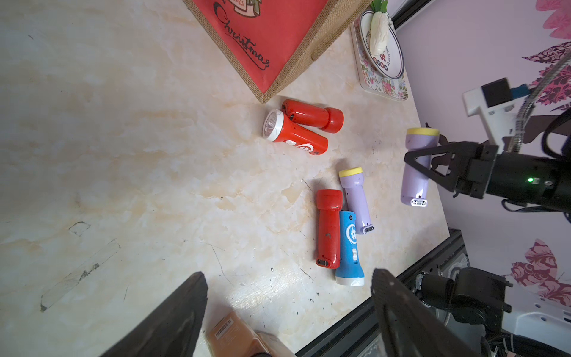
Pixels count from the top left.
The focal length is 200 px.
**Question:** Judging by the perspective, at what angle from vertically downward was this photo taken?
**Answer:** around 33 deg

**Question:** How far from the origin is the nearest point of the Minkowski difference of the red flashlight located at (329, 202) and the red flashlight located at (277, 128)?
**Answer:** around 6.1 centimetres

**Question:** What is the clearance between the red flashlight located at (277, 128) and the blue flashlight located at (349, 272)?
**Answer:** around 10.5 centimetres

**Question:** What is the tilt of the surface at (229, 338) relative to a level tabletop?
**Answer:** around 90 deg

